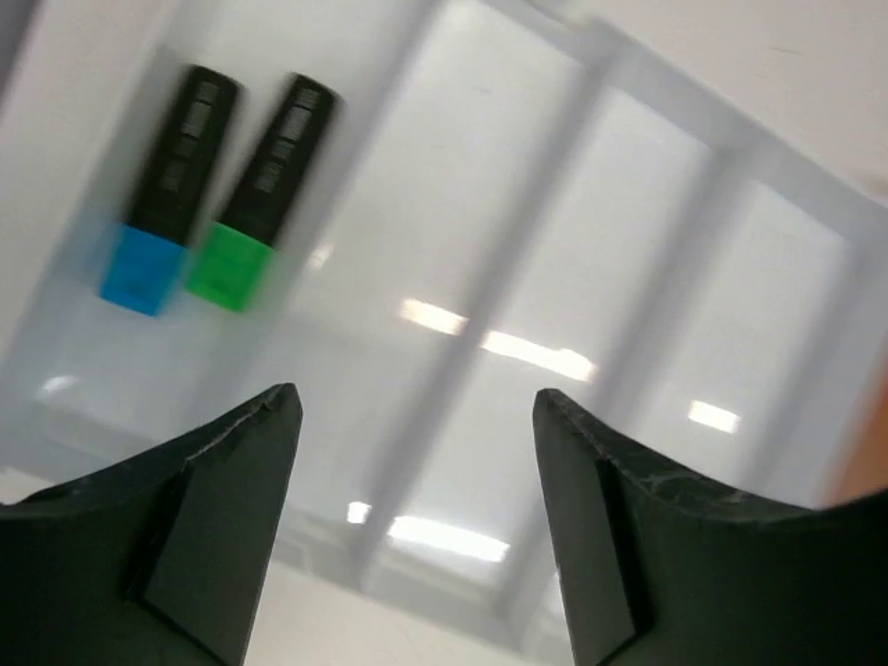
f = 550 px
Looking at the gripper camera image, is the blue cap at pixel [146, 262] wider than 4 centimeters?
no

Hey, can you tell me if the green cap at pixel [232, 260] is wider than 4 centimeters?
no

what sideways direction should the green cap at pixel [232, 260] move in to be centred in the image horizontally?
right

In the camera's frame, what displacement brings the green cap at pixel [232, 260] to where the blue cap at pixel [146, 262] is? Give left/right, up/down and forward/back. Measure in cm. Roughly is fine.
left 3 centimeters / down 0 centimeters / back 0 centimeters

